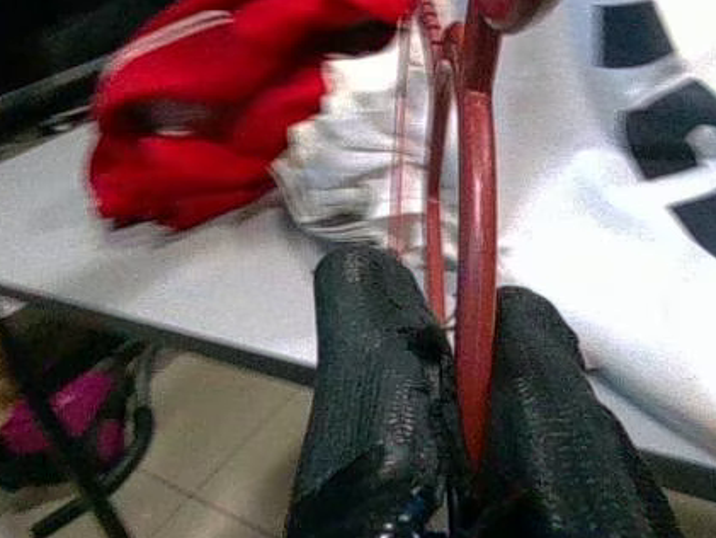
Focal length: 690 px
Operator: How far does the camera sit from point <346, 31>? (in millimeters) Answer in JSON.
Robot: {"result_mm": 486}
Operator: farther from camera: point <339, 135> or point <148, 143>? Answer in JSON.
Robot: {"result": "point <148, 143>"}
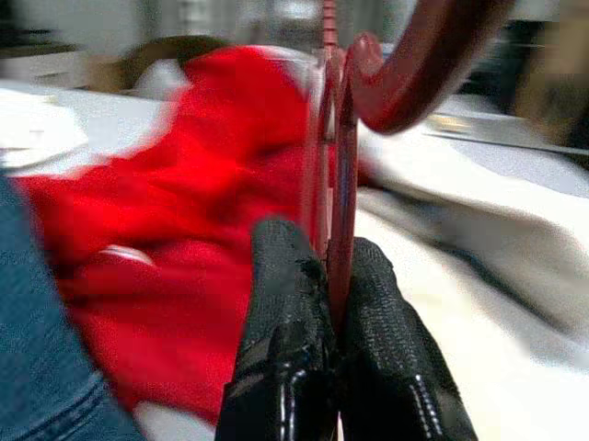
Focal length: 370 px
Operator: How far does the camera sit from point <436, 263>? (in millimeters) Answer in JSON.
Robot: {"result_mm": 259}
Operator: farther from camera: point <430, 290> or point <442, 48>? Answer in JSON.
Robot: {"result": "point <430, 290>"}
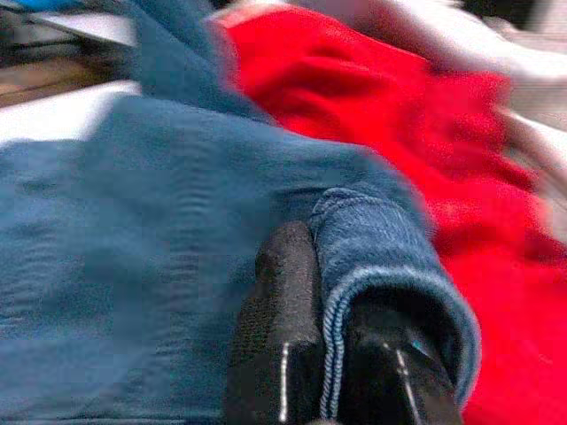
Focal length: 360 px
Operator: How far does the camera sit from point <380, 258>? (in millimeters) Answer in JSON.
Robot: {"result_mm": 64}
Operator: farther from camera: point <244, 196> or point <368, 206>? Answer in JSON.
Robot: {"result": "point <244, 196>"}
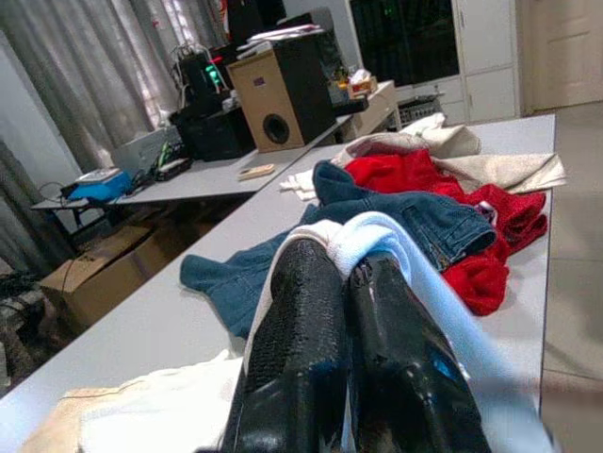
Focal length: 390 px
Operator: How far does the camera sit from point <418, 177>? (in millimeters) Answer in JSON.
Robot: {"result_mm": 651}
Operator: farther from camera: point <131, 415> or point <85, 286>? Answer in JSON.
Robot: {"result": "point <85, 286>"}
